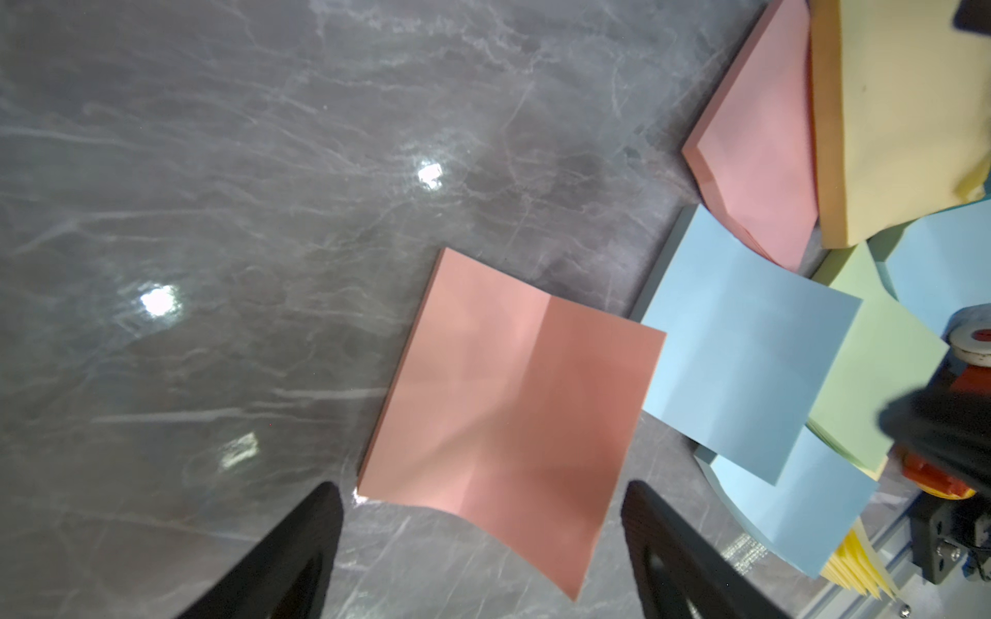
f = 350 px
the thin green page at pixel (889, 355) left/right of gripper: Right
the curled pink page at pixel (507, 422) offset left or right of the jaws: Right: 8 millimetres
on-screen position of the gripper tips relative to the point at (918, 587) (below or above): Above
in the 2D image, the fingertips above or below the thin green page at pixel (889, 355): Below
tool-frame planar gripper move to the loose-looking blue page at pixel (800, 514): Right: 149 millimetres, then down: 69 millimetres
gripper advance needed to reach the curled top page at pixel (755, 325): 61 millimetres
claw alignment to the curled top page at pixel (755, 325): Right: 112 millimetres, then up: 16 millimetres
